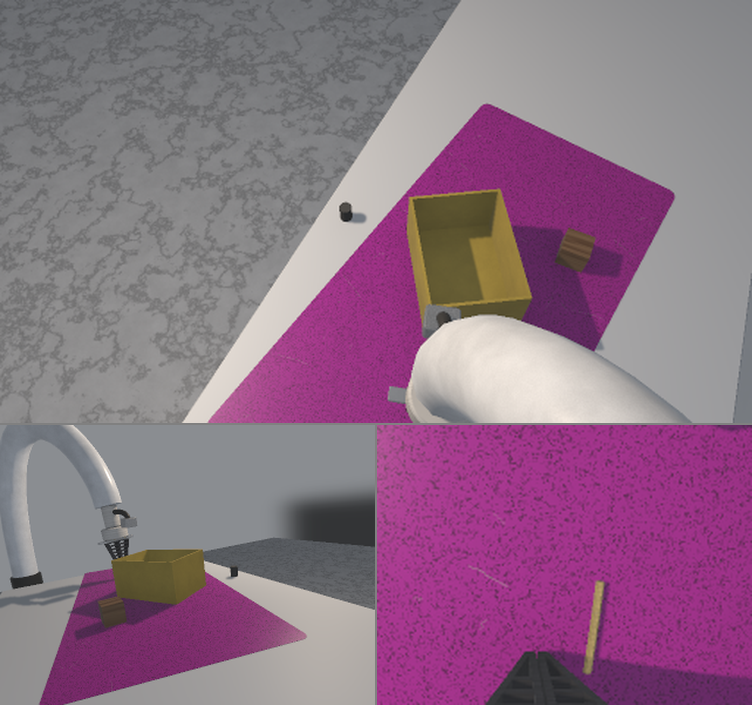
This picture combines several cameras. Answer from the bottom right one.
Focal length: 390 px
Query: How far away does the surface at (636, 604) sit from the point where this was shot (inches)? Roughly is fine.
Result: 6 inches
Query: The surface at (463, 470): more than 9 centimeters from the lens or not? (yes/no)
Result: yes
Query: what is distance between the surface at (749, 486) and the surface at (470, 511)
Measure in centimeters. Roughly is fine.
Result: 11 centimeters
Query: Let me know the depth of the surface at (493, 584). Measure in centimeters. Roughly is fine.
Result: 14 centimeters
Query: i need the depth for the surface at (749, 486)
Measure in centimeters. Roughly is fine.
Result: 15 centimeters
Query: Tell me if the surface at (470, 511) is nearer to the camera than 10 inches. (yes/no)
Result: yes
